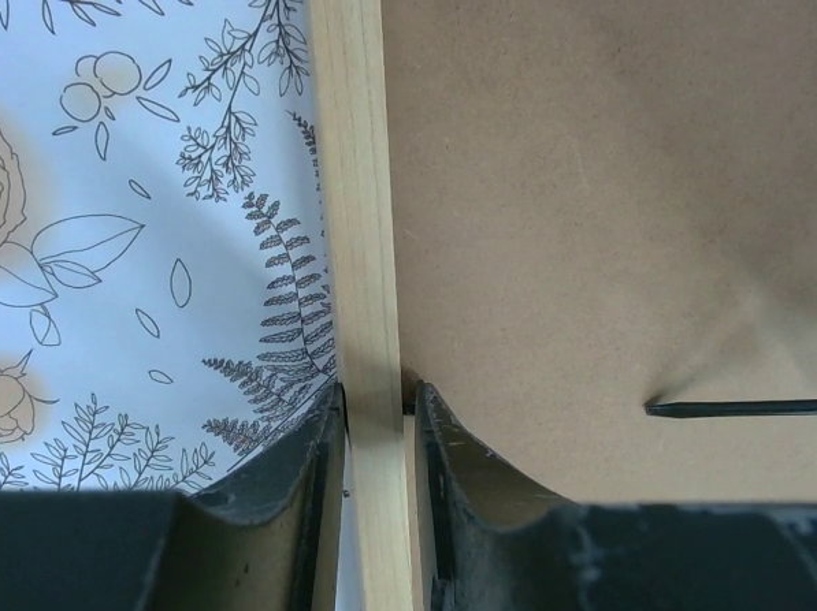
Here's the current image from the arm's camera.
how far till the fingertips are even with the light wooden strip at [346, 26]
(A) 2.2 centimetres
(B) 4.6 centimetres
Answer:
B
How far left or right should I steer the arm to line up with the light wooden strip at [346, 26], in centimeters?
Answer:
0.7 centimetres left
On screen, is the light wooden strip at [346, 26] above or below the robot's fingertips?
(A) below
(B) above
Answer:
B
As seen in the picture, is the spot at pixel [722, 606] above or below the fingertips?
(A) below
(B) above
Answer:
A
